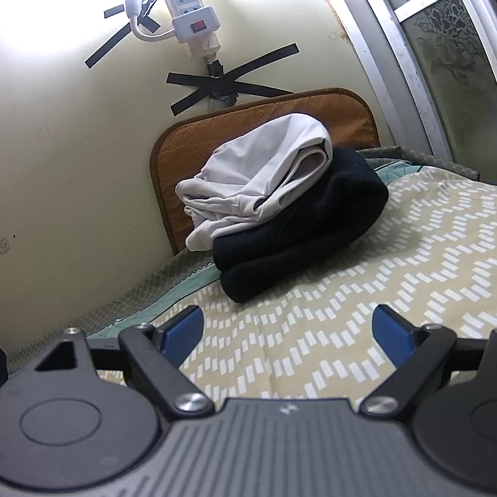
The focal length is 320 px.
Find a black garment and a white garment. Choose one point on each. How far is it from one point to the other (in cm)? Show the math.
Black garment: at (344, 203), depth ≈ 26.8 cm
White garment: at (263, 177), depth ≈ 34.5 cm
Gap across the image ≈ 8.2 cm
Depth gap = 34.5 − 26.8 = 7.7 cm
Total distance = √(gap across the image² + depth gap²) = √(8.2² + 7.7²) = 11.2 cm
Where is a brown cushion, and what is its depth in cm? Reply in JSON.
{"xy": [181, 150], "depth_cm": 46.1}
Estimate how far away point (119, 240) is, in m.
0.484
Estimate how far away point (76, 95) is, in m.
0.412
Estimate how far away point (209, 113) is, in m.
0.464
